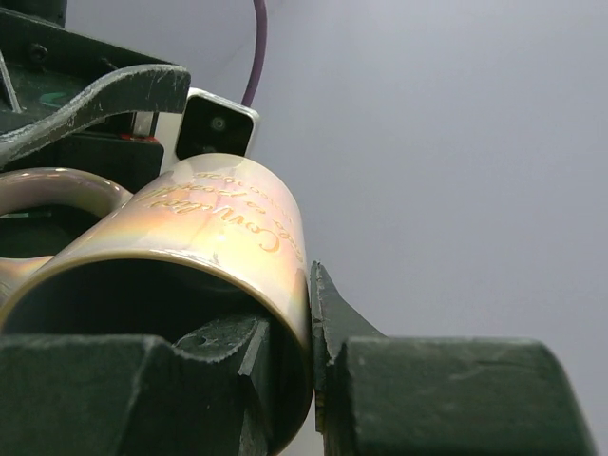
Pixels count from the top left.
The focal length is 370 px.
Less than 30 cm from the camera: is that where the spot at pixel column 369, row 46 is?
no
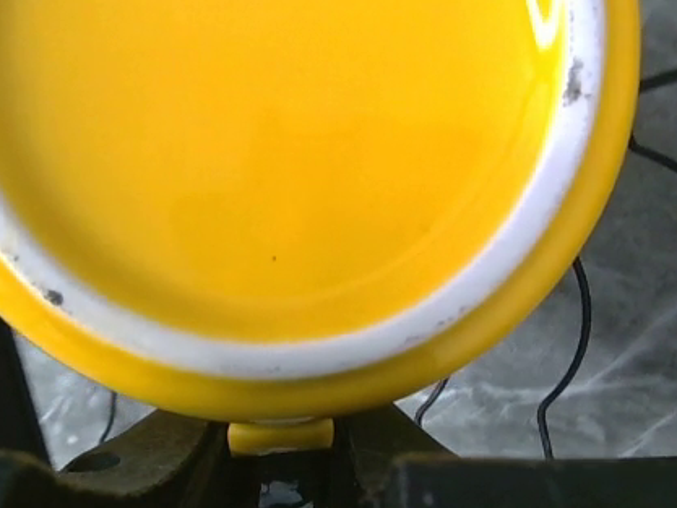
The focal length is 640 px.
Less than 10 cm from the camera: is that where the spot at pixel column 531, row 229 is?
yes
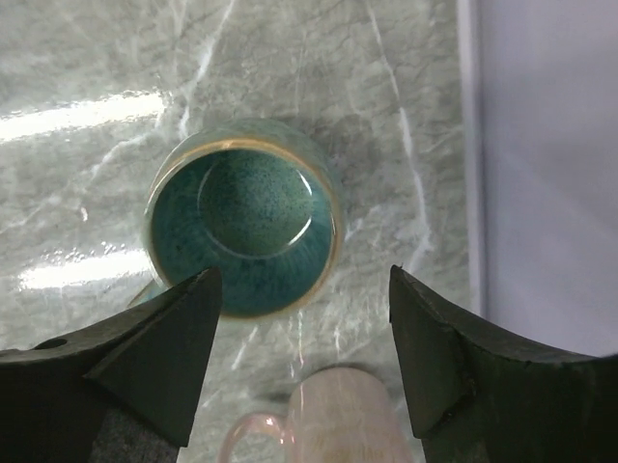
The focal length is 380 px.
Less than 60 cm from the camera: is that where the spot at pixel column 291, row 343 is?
yes
